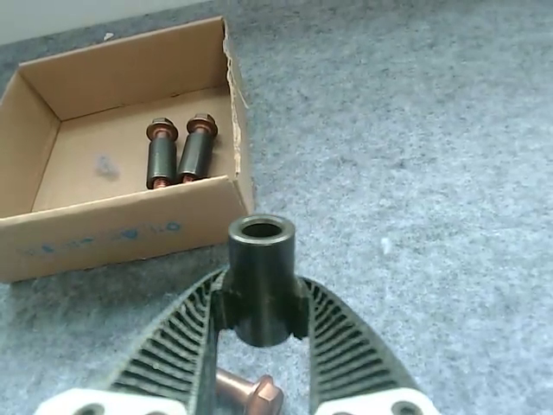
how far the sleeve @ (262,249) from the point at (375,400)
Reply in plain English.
About 4.2 cm.

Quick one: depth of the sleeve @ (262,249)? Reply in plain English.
Depth: 9.8 cm.

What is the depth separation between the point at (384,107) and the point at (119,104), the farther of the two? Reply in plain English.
by 4.4 cm

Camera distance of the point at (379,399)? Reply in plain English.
Close to 7.4 cm.

